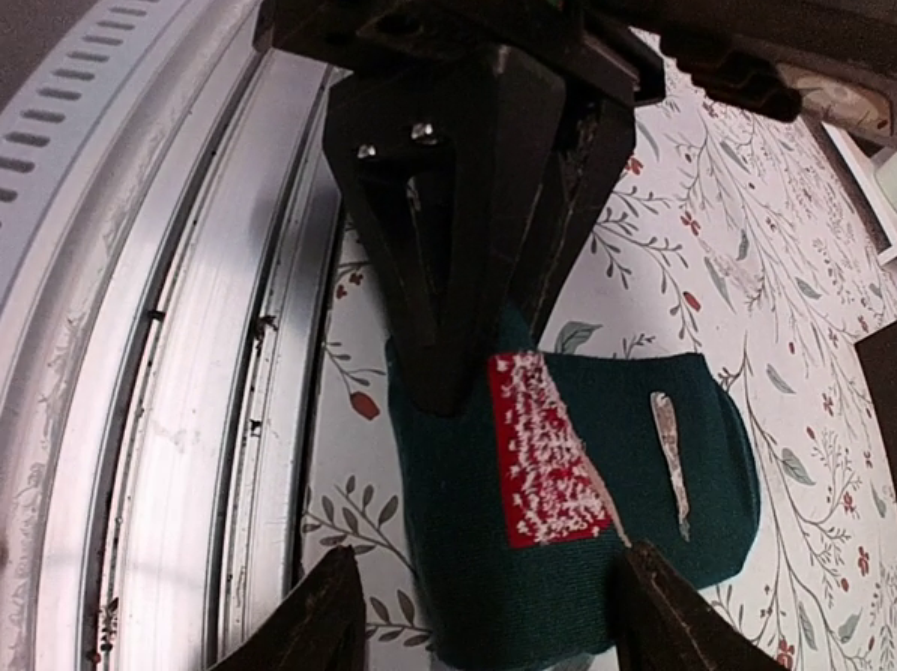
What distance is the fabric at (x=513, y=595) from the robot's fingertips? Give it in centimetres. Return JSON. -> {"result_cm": 0.9}
